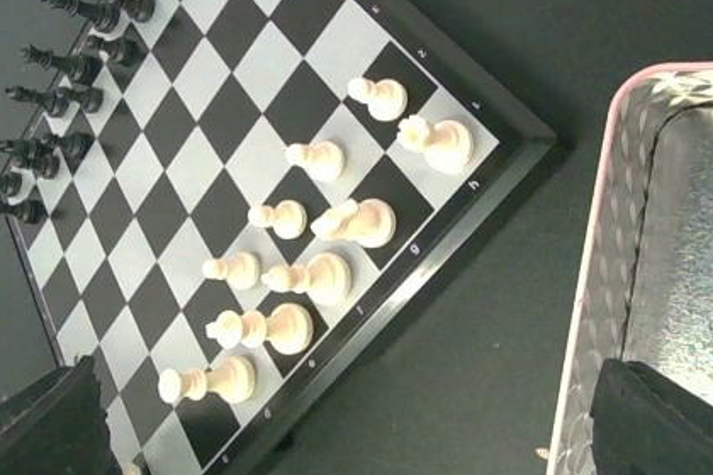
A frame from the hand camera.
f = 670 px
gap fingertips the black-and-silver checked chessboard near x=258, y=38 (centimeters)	23.4
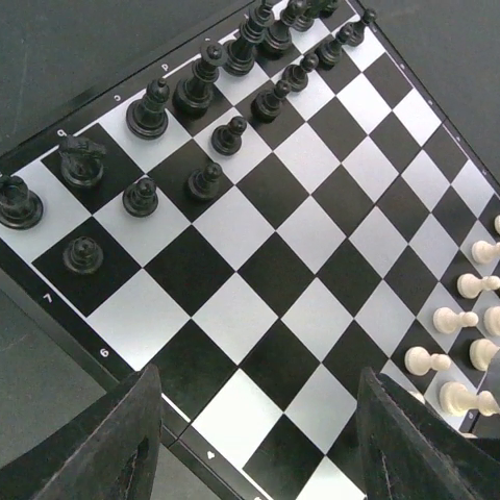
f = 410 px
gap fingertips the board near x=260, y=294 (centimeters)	10.8
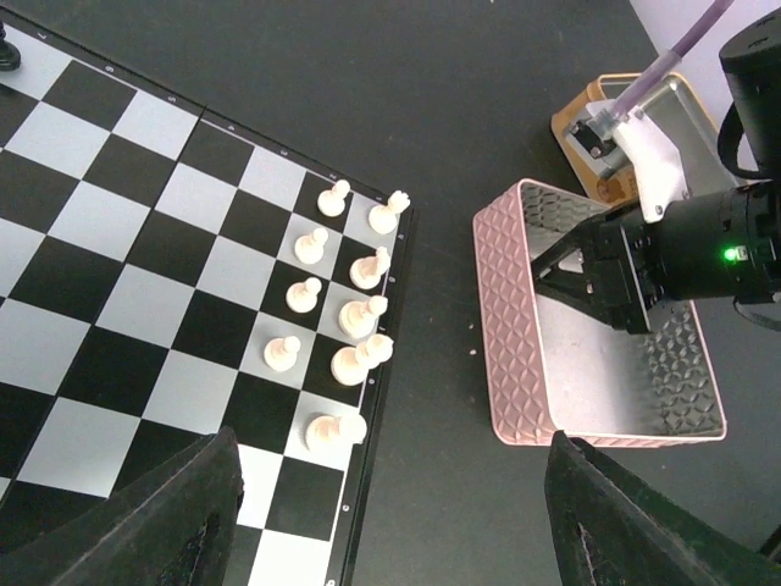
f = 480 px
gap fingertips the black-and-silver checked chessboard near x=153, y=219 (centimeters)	19.1
